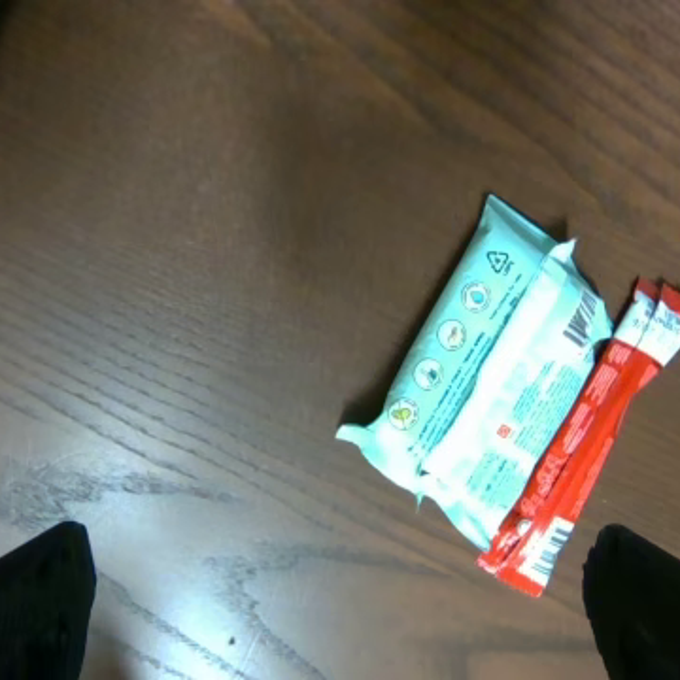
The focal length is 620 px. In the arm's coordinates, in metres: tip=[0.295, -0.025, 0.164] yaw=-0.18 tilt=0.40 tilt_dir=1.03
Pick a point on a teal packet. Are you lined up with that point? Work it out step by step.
Teal packet: at (501, 357)
Where the gripper would land: (273, 385)
Error right in the image ≈ 0.093 m
Error up in the image ≈ 0.014 m
Image right, in the arm's axes = (cos(yaw), sin(yaw)) = (cos(-0.18), sin(-0.18)) = (0.984, -0.179)
Image up, in the arm's axes = (-sin(yaw), cos(yaw)) = (0.179, 0.984)
Move = error right * image right + error up * image up = 0.093 * (0.984, -0.179) + 0.014 * (0.179, 0.984) = (0.094, -0.003) m
Goal = tip + move = (0.295, -0.025) + (0.094, -0.003) = (0.389, -0.028) m
Distance to move = sqrt(0.094^2 + (-0.003)^2) = 0.094 m
Lined up (within 0.02 m)? 0.094 >= 0.02, so no
